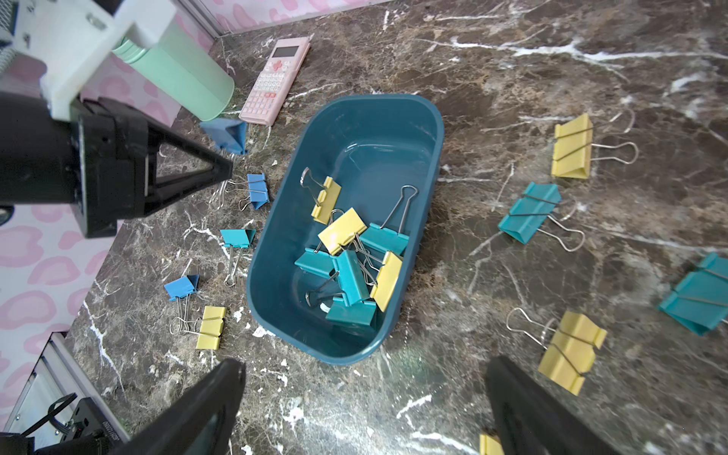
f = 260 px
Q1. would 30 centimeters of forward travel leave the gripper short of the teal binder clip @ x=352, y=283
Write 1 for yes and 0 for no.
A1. 0

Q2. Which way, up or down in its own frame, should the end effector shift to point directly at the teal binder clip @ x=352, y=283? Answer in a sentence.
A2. To aim directly at the teal binder clip @ x=352, y=283, the end effector must shift, in its own frame, down.

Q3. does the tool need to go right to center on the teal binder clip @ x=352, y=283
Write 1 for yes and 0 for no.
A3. 0

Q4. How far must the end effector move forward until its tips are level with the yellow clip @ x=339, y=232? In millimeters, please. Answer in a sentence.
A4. Projected onto the approach axis, the distance from the fingertips to the yellow clip @ x=339, y=232 comes to 197 millimeters.

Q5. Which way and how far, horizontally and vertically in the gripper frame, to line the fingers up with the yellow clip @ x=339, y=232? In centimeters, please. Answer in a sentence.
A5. Aligning the claw with the yellow clip @ x=339, y=232 in gripper coordinates takes 2.6 centimeters to the left and 4.8 centimeters down.

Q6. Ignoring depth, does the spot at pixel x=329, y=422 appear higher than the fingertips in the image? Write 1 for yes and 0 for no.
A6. 0.

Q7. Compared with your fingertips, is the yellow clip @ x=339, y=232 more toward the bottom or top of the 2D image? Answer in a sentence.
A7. The yellow clip @ x=339, y=232 is closer to the top edge than the fingertips.

